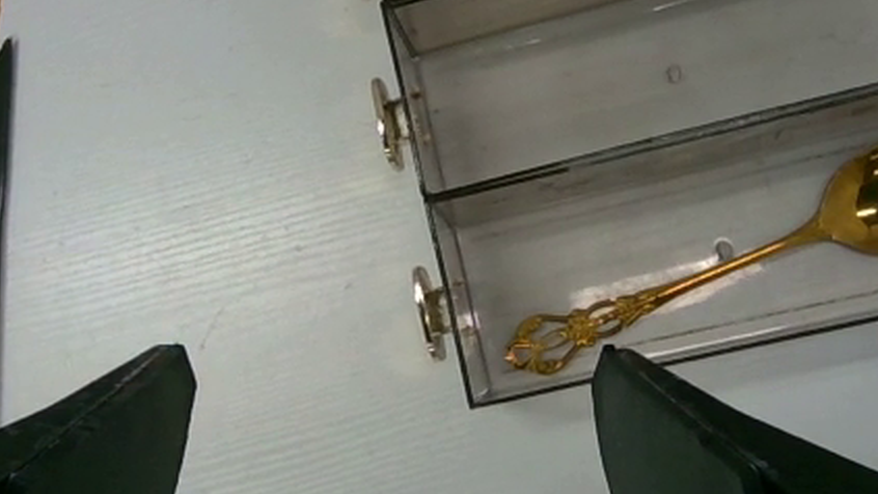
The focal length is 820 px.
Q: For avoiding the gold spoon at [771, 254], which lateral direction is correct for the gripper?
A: left
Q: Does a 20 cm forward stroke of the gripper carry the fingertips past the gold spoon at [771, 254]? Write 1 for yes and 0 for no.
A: 1
